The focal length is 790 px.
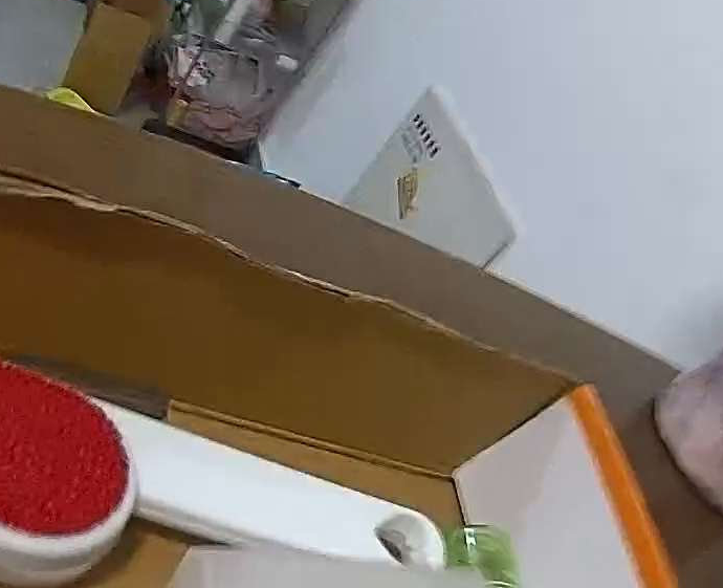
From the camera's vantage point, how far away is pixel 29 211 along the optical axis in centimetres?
19.3

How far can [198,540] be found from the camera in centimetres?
21.5

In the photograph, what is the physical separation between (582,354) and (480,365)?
253 millimetres

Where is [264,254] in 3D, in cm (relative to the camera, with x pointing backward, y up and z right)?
(-35.7, 1.9, -4.4)

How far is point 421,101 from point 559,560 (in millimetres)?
1205

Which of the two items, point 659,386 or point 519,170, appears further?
point 519,170

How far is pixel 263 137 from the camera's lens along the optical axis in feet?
6.504

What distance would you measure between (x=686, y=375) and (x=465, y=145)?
0.779 m

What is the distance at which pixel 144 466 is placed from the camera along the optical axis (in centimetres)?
19.8

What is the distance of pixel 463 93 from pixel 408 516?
3.786 feet

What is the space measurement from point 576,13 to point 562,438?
39.90 inches

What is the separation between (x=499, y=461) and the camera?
29.2 cm

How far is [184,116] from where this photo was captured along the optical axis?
6.296 feet

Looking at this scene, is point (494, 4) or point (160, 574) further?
point (494, 4)

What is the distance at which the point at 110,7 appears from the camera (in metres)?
1.735

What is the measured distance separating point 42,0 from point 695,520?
2.389 m

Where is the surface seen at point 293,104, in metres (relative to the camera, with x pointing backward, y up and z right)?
(-1.879, 0.468, -0.158)

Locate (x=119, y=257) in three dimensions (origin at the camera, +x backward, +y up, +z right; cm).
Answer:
(-20.8, 1.1, -6.6)

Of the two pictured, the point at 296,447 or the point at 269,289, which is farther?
the point at 296,447

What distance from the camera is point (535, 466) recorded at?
279 millimetres

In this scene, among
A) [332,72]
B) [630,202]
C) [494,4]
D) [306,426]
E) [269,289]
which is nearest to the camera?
[269,289]

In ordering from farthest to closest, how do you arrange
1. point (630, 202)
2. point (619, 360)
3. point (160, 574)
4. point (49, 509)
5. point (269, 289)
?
1. point (630, 202)
2. point (619, 360)
3. point (269, 289)
4. point (160, 574)
5. point (49, 509)

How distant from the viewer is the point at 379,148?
4.825 feet
